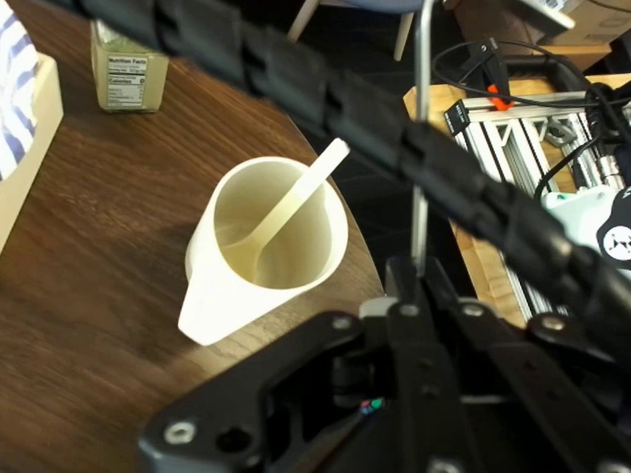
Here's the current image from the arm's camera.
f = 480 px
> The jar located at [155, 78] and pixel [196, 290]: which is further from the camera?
the jar located at [155, 78]
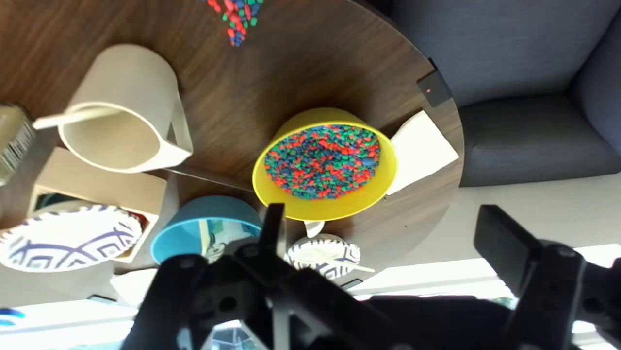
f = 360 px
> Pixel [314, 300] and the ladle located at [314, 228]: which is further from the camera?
the ladle located at [314, 228]
